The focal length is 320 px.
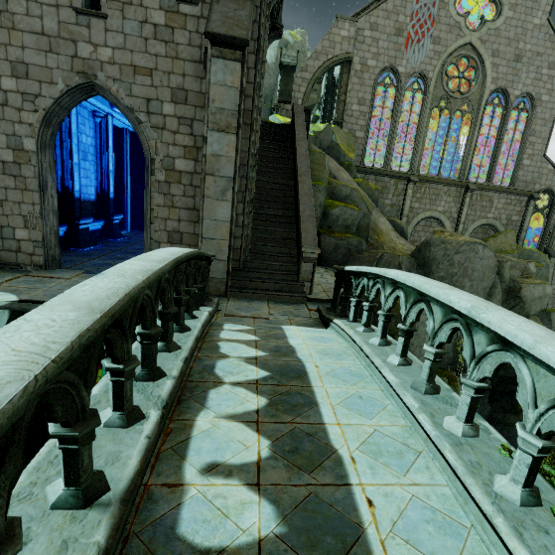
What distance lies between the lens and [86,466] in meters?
1.94

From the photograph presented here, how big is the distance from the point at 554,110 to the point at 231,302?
30.9 meters

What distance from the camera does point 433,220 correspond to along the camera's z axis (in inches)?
1004

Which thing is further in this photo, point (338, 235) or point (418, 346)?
point (338, 235)

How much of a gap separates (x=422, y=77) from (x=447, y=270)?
19.8 metres

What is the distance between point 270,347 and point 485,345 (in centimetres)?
313

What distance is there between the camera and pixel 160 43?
27.0 feet

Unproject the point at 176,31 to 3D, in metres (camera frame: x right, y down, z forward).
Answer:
(-2.50, -6.11, 8.20)

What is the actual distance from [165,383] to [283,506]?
159 cm

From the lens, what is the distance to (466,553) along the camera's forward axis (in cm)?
210

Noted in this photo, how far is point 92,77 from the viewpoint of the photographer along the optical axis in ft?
27.3

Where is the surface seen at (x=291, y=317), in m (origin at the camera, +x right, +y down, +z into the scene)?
(0.35, 0.98, 7.74)

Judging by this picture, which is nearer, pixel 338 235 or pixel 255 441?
pixel 255 441

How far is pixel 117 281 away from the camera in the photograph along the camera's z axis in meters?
2.31

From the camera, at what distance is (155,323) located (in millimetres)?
3191

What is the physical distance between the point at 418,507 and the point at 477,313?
163 centimetres

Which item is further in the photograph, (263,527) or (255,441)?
(255,441)

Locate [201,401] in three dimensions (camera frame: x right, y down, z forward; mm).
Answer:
(-823, 1349, 3444)

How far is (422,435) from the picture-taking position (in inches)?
117

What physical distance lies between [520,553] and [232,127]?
27.5 ft

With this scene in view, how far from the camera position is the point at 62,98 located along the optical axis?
27.6 feet

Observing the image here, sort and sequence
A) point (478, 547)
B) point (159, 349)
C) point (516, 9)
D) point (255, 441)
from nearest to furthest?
point (478, 547) < point (255, 441) < point (159, 349) < point (516, 9)

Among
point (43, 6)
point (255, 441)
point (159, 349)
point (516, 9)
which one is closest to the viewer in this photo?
point (255, 441)
